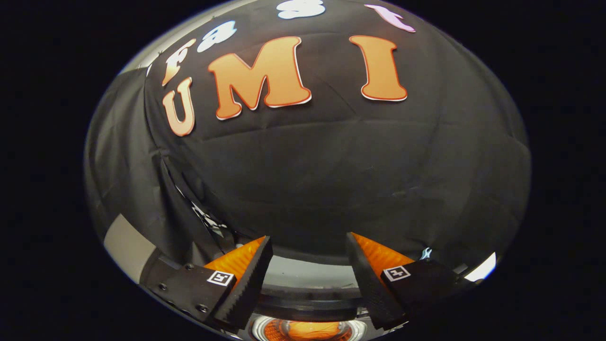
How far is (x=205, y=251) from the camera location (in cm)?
80.4

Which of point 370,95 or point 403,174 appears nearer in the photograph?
point 370,95

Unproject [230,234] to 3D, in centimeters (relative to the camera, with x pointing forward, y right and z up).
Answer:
(110.1, -66.9, -60.9)

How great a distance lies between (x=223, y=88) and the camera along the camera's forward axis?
0.423m

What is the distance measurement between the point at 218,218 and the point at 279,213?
2.213ft

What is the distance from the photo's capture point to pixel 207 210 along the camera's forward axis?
94.8cm

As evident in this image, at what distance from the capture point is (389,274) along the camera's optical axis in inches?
2.40

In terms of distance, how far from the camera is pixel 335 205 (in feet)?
2.041

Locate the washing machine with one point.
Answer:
(307, 303)

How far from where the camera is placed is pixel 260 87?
0.417 meters

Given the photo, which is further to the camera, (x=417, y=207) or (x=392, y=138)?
(x=417, y=207)

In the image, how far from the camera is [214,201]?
0.933 m

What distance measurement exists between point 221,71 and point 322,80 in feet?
1.304

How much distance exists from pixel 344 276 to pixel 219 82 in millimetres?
1482

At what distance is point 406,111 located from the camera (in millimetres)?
377

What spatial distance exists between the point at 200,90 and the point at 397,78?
75.7 cm

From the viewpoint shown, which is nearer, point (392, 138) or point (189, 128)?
point (392, 138)

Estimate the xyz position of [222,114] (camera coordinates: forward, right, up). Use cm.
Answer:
(48.3, -32.7, 25.9)
